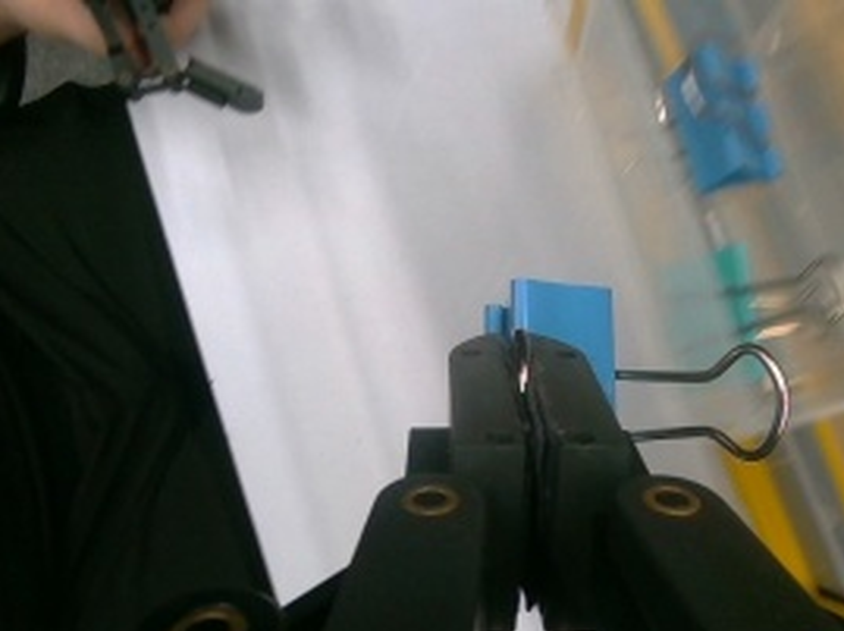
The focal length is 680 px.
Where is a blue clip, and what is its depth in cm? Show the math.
Pixel: (720, 117)
Endpoints: (701, 49), (736, 183)
Apparent size = √((736 − 701)² + (183 − 49)²) = 138 px
Physical size ≈ 4.4 cm
Distance = focal length × physical size / apparent size = 680 × 4.4 / 138 = 21.7 cm
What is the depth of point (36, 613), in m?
0.435
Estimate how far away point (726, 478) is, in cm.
42.9
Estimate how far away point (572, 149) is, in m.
0.454
